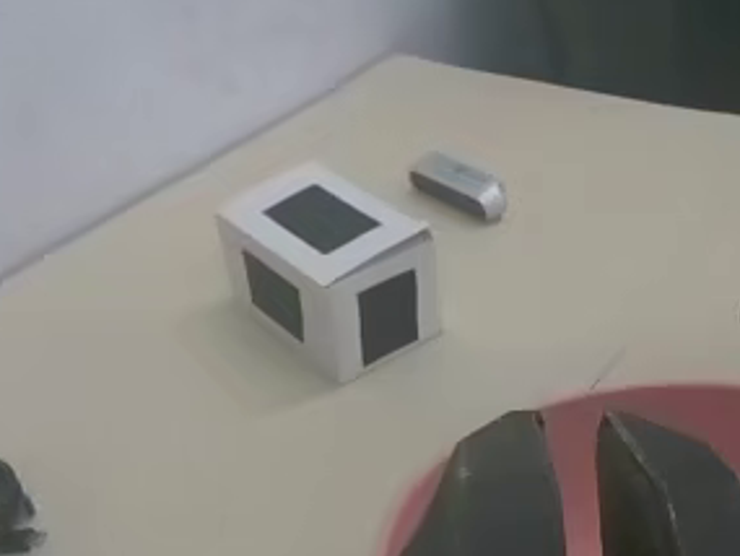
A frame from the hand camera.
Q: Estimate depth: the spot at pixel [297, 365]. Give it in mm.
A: About 532 mm from the camera.
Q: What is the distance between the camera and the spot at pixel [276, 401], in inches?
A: It's about 20.1 in away.
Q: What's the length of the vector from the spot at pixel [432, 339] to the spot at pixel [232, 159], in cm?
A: Roughly 31.0 cm in a straight line.
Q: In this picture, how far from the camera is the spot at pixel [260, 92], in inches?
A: 32.2 in, roughly.
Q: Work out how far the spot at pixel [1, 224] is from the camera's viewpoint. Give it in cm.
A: About 66.8 cm.
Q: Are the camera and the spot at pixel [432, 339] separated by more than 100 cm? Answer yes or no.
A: no
